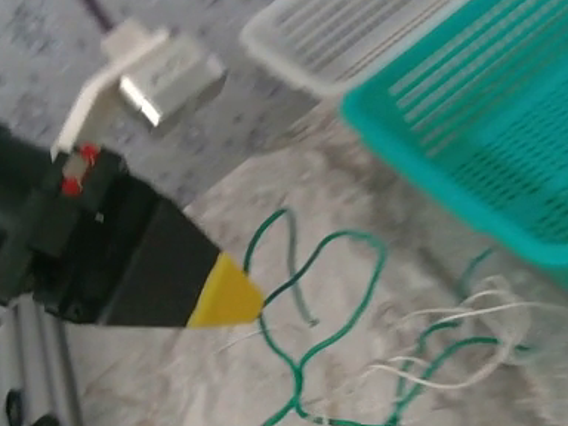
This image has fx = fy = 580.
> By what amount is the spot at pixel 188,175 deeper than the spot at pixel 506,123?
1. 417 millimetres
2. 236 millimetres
2.
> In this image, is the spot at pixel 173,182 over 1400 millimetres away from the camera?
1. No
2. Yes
1.
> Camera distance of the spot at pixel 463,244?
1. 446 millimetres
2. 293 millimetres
1.
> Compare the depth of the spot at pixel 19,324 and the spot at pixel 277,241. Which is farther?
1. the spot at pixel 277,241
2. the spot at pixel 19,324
2.
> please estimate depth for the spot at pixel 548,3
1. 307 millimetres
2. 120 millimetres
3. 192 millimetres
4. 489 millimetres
4.
